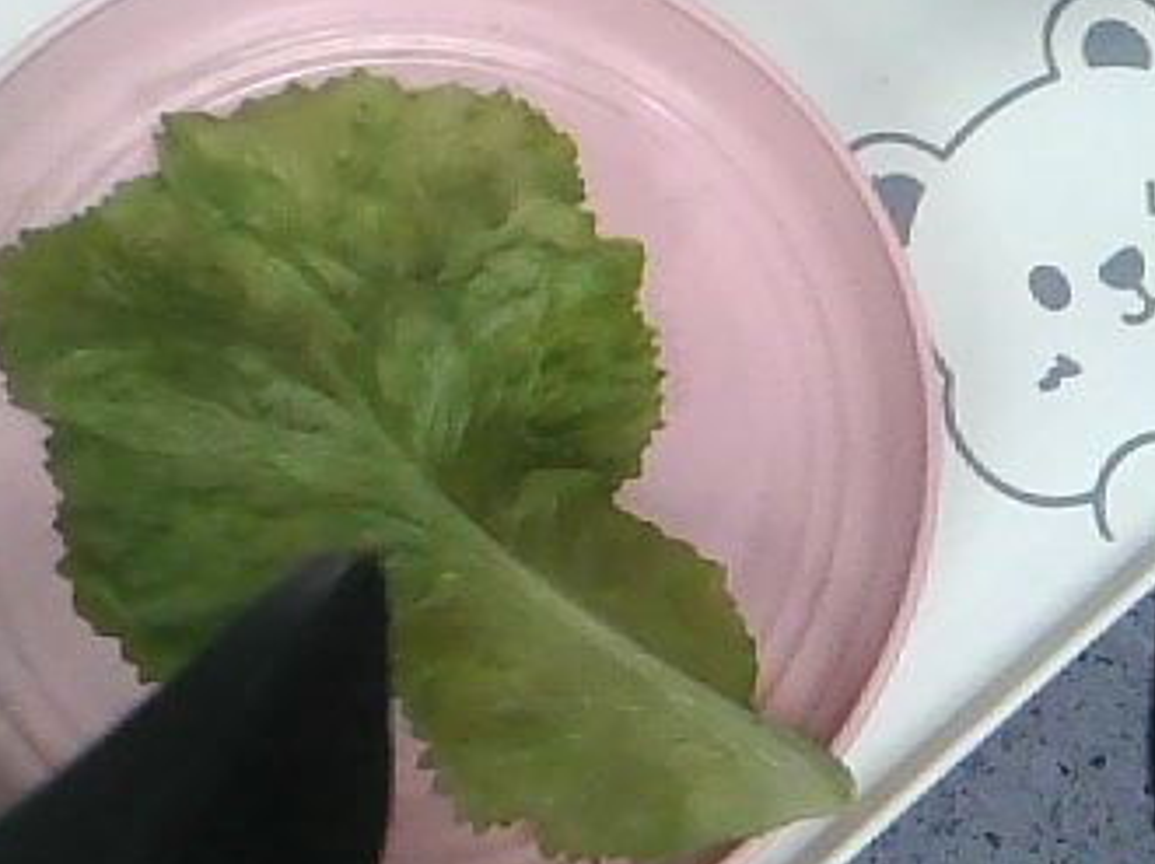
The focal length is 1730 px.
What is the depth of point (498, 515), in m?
0.316
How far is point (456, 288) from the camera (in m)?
0.325
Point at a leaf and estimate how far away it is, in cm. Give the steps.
Position in the image: (341, 334)
Opposite edges: (236, 115), (514, 821)
Apparent size = √((514 - 236)² + (821 - 115)²) = 759 px
Real size ≈ 14.1 cm
Depth = focal length × real size / apparent size = 1730 × 14.1 / 759 = 32.1 cm
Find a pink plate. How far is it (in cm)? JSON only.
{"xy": [792, 463], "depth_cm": 35.3}
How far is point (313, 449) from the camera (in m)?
0.311
